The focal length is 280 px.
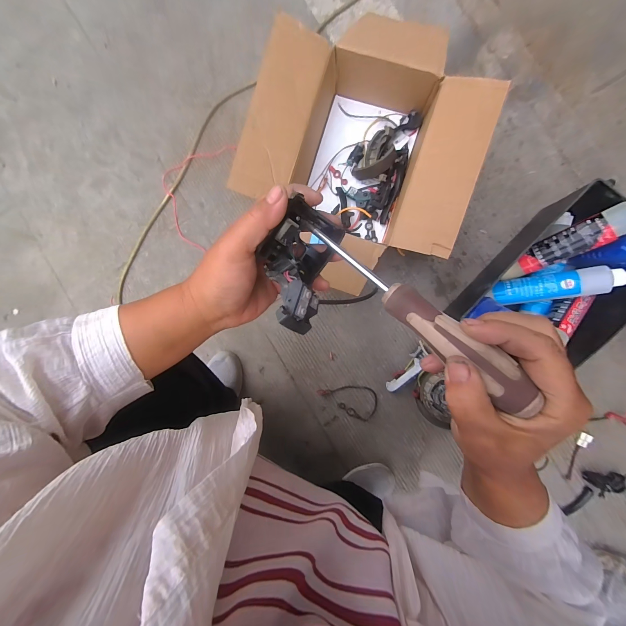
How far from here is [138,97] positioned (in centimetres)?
69.0

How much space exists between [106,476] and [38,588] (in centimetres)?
5.2

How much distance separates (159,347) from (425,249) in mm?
430

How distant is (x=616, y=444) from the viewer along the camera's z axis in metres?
0.60

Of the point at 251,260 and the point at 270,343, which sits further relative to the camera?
the point at 270,343

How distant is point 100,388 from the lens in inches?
8.52

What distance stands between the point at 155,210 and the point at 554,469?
1100 mm

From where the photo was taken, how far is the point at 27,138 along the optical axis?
0.74 meters

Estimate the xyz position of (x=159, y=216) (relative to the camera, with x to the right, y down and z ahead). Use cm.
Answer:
(-37.8, -23.8, 69.2)

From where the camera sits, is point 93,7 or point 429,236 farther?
point 93,7

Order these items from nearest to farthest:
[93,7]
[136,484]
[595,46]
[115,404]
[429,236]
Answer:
[136,484], [115,404], [429,236], [595,46], [93,7]

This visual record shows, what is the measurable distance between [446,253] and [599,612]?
1.409 ft

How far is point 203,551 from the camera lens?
12.3 cm

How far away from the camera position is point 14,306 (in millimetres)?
766

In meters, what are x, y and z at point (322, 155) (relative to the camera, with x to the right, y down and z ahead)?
(0.021, -0.353, 0.628)

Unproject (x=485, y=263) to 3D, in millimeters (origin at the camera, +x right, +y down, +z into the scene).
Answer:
(375, -108, 610)

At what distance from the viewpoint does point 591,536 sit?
610mm

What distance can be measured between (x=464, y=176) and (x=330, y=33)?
0.50 metres

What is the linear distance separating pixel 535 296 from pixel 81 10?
124.5 centimetres

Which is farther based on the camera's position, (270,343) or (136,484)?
(270,343)

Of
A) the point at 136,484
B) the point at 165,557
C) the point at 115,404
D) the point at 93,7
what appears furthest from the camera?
the point at 93,7

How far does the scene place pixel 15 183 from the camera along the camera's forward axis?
740 millimetres

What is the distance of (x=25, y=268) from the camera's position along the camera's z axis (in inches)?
29.11
